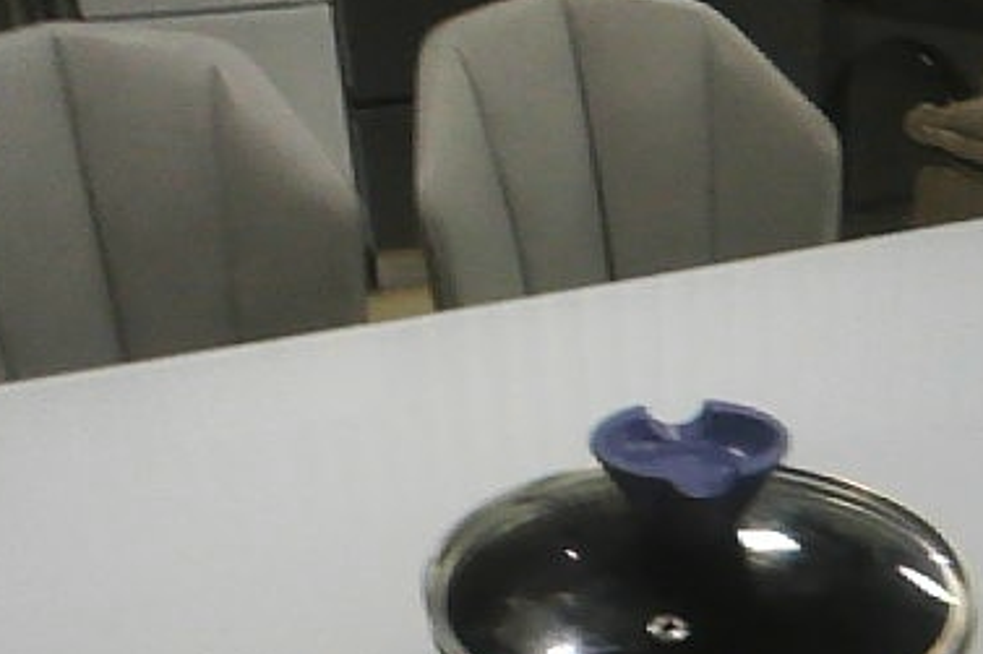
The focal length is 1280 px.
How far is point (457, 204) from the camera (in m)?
1.29
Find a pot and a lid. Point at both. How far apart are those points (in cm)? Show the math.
Pot: pixel (846, 637), depth: about 36.8 cm
Lid: pixel (799, 616), depth: about 37.2 cm
Difference in the image plane: about 1.4 cm
Depth difference = 37.2 - 36.8 = 0.4 cm
Distance = sqrt(difference in the image plane^2 + depth difference^2) = sqrt(1.4^2 + 0.4^2) = 1.5 cm
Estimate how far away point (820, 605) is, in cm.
37.7
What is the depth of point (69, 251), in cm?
129.8
